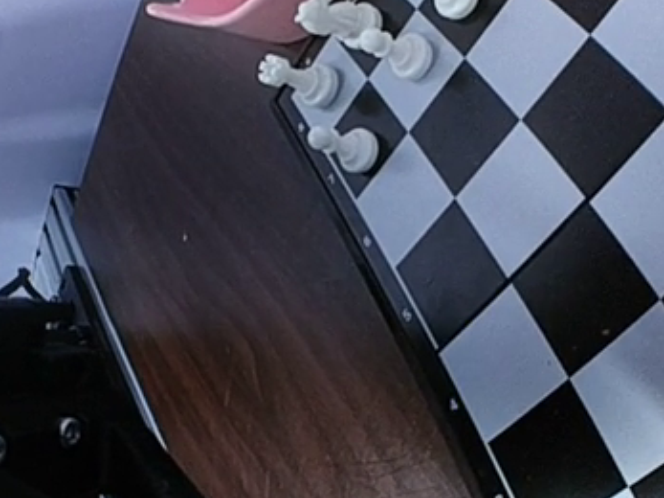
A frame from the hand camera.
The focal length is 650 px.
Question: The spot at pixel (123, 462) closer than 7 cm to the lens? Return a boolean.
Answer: false

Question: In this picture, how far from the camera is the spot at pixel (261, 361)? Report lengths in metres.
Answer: Looking through the camera, the spot at pixel (261, 361) is about 0.290 m away.

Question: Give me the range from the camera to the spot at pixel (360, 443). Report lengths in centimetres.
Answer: The depth of the spot at pixel (360, 443) is 23.4 cm.

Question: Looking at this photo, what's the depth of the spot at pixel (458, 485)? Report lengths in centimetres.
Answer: Relative to the camera, the spot at pixel (458, 485) sits at a depth of 19.6 cm.

